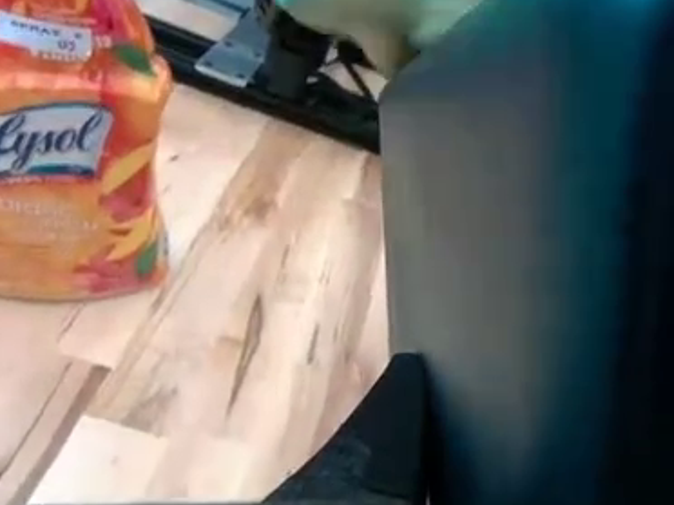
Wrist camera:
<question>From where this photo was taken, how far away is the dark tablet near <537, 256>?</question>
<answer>5.3 cm</answer>
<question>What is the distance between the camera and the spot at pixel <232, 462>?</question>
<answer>32.4 cm</answer>
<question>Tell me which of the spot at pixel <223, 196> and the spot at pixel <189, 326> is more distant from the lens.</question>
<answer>The spot at pixel <223, 196></answer>
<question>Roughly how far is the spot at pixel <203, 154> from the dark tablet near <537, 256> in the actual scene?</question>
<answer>49.9 cm</answer>
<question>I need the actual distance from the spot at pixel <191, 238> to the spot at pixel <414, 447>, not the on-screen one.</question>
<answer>39.8 cm</answer>
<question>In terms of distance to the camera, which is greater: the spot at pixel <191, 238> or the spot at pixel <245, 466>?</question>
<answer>The spot at pixel <191, 238></answer>
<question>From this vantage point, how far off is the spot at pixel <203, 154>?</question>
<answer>52.7 cm</answer>
